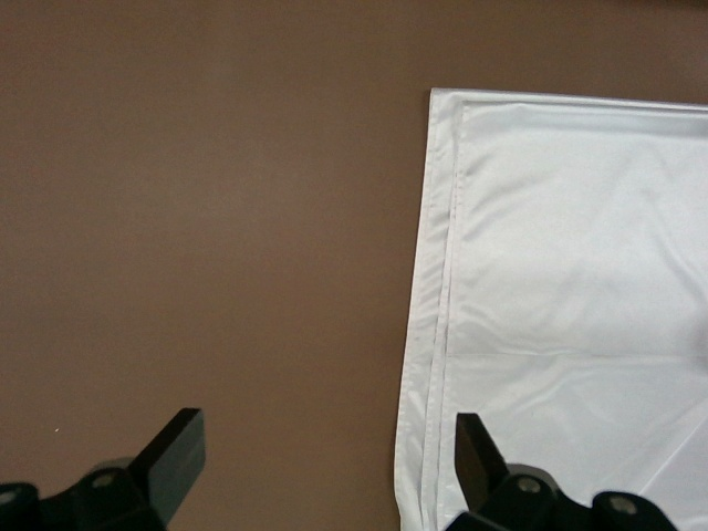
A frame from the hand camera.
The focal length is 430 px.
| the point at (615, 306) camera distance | 614 mm |
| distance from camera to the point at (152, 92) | 605 mm |
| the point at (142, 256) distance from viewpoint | 625 mm |
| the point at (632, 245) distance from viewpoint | 605 mm |
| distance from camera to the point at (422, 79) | 594 mm |
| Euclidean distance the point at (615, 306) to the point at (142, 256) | 692 mm |
